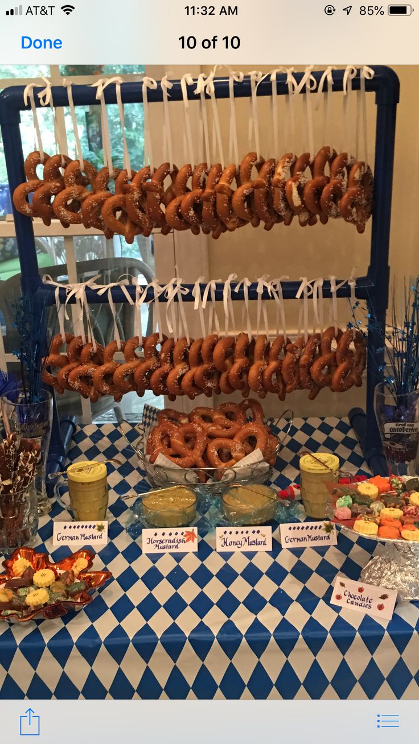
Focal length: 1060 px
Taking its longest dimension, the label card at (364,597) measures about 10 cm.
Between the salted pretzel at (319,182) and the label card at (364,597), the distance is 73 cm.
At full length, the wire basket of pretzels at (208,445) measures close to 29 cm.
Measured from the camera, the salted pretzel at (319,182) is 189 cm away.
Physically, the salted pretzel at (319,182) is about 12 cm in length.
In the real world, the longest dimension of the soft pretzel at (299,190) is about 13 cm.
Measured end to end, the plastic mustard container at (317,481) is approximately 12 cm.
